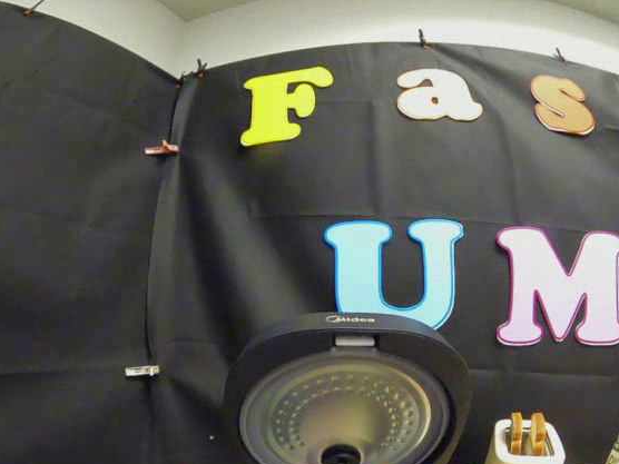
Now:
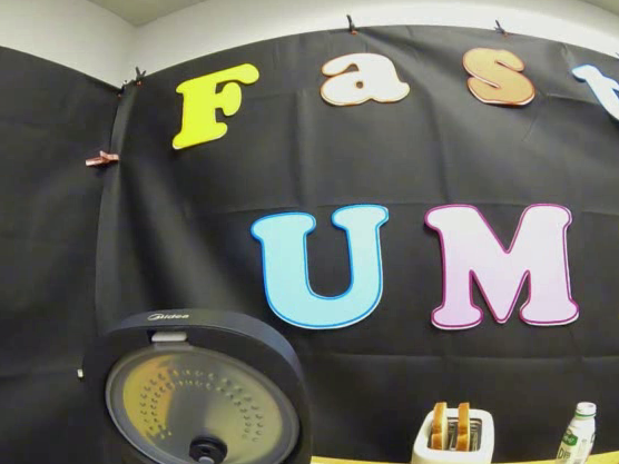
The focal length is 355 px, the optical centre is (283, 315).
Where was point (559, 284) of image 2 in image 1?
[610, 307]
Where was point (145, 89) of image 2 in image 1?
[207, 82]
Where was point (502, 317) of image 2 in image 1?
[560, 336]
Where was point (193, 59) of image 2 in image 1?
[258, 57]
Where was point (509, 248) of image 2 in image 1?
[570, 271]
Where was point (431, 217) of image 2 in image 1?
[502, 237]
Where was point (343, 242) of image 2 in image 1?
[418, 254]
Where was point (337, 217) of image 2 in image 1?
[414, 229]
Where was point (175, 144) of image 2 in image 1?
[243, 140]
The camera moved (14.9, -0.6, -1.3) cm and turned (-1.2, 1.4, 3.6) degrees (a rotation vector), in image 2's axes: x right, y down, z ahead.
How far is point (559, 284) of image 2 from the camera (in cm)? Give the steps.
In image 1: (610, 307)
Lens distortion: too large to triangulate
Depth ≈ 60.5 cm
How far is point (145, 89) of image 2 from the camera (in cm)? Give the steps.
In image 1: (207, 82)
Lens distortion: too large to triangulate
Depth ≈ 97.5 cm
